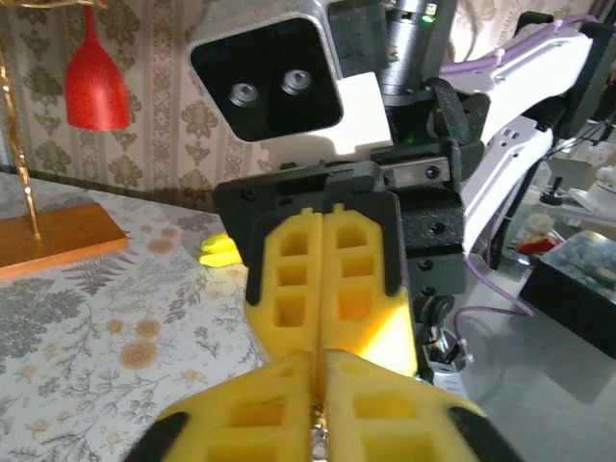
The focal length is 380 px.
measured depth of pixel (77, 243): 21.5 in
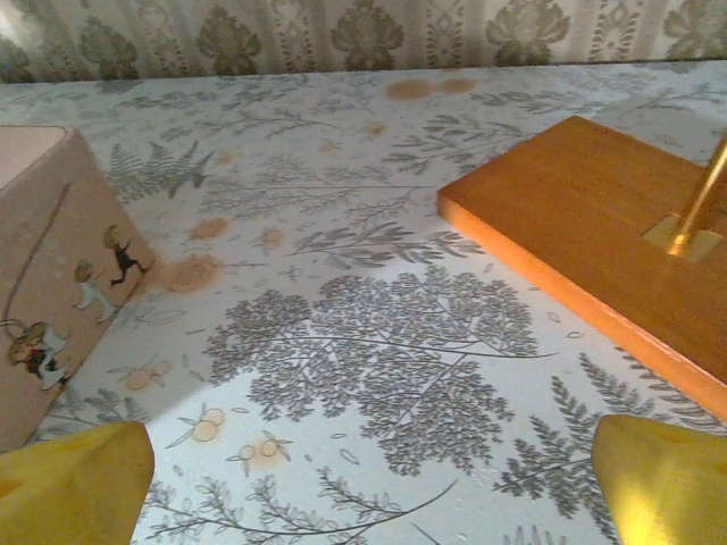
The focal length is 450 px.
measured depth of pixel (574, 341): 7.8 in
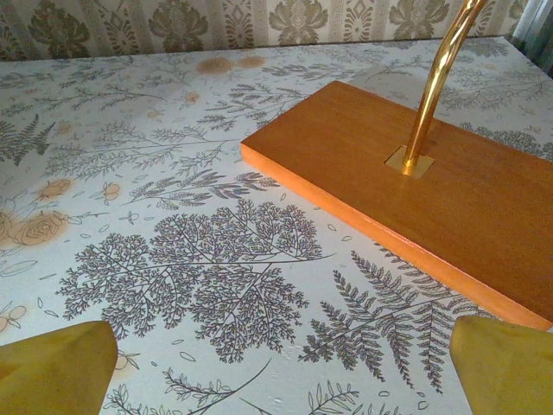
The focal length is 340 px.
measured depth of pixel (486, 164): 9.0 in
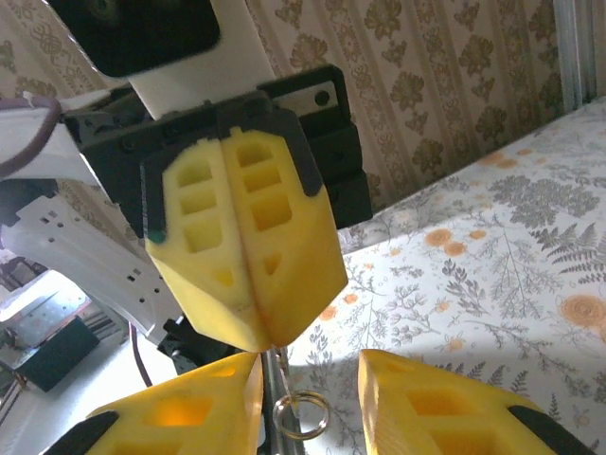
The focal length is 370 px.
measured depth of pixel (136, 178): 5.5 in
